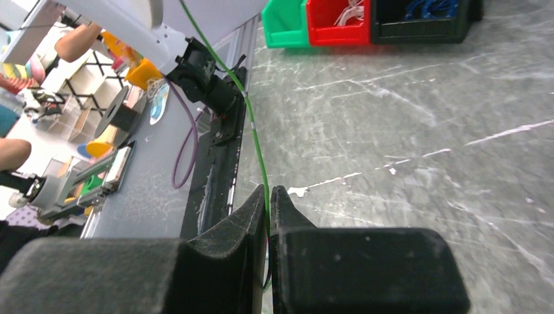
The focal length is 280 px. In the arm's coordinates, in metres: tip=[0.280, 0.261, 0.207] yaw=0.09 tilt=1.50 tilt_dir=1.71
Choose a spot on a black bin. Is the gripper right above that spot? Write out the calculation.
Black bin: at (393, 29)
Where the gripper would land: (388, 268)
Error right in the picture ~ 0.083 m
Error up in the picture ~ 0.284 m
Picture right, in the arm's axes = (cos(yaw), sin(yaw)) = (cos(0.09), sin(0.09)) = (0.996, 0.090)
Picture up, in the arm's axes = (-sin(yaw), cos(yaw)) = (-0.090, 0.996)
Move = error right * picture right + error up * picture up = 0.083 * (0.996, 0.090) + 0.284 * (-0.090, 0.996) = (0.057, 0.290) m
New position = tip + move = (0.280, 0.261) + (0.057, 0.290) = (0.337, 0.551) m
Length of the move = sqrt(0.057**2 + 0.290**2) = 0.296 m
Lined up (within 0.02 m)? 0.296 >= 0.02, so no
